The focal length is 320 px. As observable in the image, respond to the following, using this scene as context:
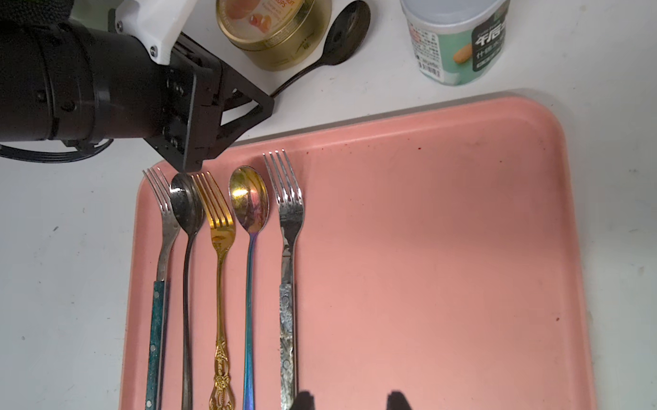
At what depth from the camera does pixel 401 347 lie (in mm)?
224

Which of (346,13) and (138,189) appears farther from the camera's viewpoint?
(138,189)

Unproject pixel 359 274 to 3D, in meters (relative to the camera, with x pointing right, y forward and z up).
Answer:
(0.025, 0.247, -0.051)

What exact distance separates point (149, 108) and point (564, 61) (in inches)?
10.73

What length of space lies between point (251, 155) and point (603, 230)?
0.28 m

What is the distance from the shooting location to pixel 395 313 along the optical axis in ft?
0.75

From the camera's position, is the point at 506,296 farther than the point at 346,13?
No

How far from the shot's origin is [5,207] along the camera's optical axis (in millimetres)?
463

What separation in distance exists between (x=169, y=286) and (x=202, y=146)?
0.557 feet

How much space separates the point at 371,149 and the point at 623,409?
22.5 centimetres

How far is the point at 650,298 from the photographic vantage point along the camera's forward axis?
0.17m

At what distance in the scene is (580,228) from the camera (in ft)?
0.64

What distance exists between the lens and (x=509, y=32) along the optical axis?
23.9 cm

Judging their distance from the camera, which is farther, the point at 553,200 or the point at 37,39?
the point at 553,200

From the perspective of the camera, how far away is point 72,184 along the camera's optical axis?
414 mm

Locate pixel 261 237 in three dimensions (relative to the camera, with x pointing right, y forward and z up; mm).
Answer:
(-59, 289, -28)

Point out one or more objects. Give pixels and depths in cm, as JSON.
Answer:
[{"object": "tray", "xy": [458, 265], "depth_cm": 22.0}]

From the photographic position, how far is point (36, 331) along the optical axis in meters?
0.39
